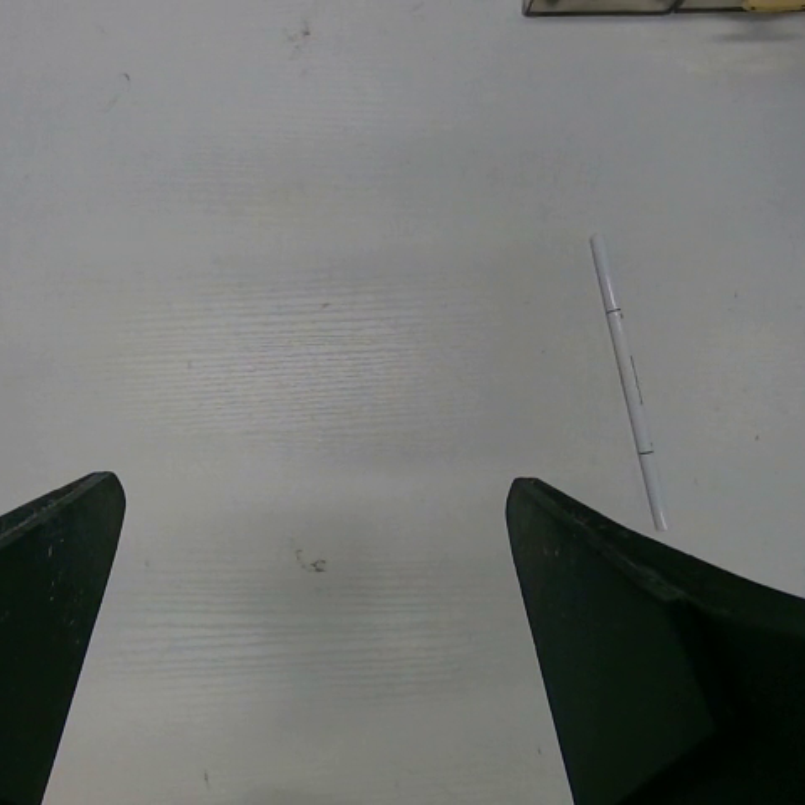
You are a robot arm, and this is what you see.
the thin white pencil along-axis offset from the fingertips: 5.8 inches
lateral correction for the thin white pencil: right 5.9 inches
